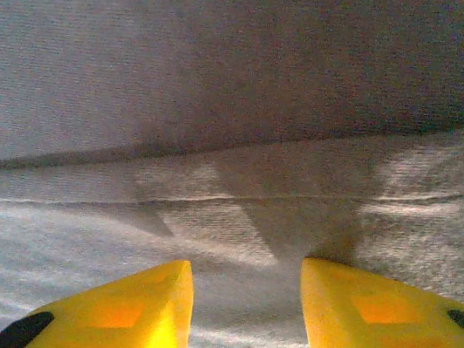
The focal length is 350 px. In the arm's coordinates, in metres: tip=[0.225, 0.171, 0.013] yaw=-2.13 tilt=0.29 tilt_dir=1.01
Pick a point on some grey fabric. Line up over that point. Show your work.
Grey fabric: pixel (189, 44)
Going straight down, the gripper lands at: (252, 264)
Error right in the image ≈ -0.012 m
Error up in the image ≈ 0.060 m
Image right, in the arm's axes = (cos(yaw), sin(yaw)) = (cos(-2.13), sin(-2.13)) = (-0.531, -0.848)
Image up, in the arm's axes = (-sin(yaw), cos(yaw)) = (0.848, -0.531)
Move = error right × image right + error up × image up = -0.012 × (-0.531, -0.848) + 0.060 × (0.848, -0.531) = (0.057, -0.022) m
Goal = tip + move = (0.225, 0.171) + (0.057, -0.022) = (0.282, 0.149) m
Length of the move = √(0.057² + (-0.022)²) = 0.061 m
Already lined up (within 0.02 m)? 0.061 ≥ 0.02, so no
